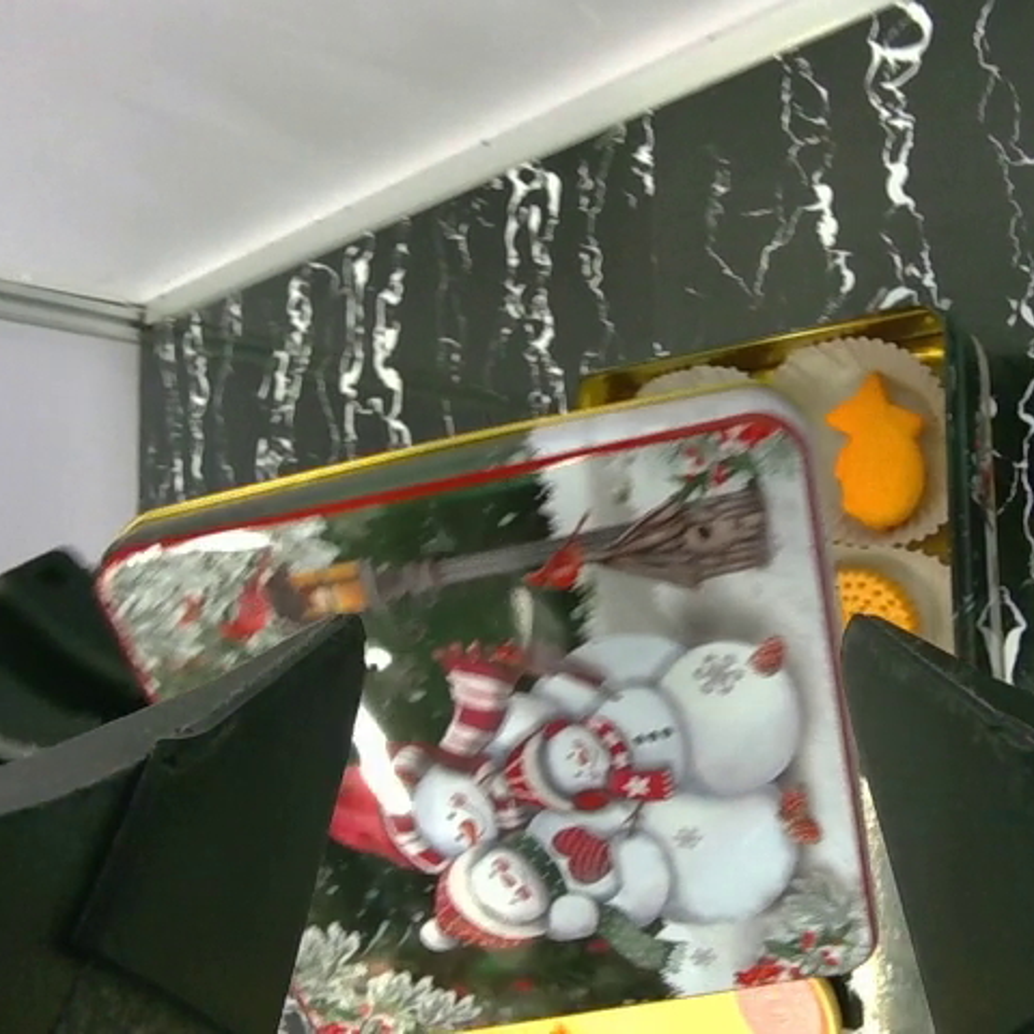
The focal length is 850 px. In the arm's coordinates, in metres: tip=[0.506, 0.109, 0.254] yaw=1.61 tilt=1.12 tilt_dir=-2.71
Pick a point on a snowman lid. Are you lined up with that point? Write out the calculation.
Snowman lid: pixel (623, 714)
Going straight down, the gripper lands at: (750, 631)
Offset right in the picture ≈ -0.029 m
Offset up in the picture ≈ -0.020 m
Picture right, in the arm's axes = (cos(yaw), sin(yaw)) = (cos(1.61), sin(1.61)) = (-0.039, 0.999)
Picture up, in the arm's axes = (-sin(yaw), cos(yaw)) = (-0.999, -0.039)
Move = offset right × picture right + offset up × picture up = -0.029 × (-0.039, 0.999) + (-0.020) × (-0.999, -0.039) = (0.021, -0.028) m
Target = tip + move = (0.506, 0.109) + (0.021, -0.028) = (0.527, 0.081) m
Length of the move = √(0.021² + (-0.028)²) = 0.035 m
Lined up (within 0.02 m)? 0.035 ≥ 0.02, so no
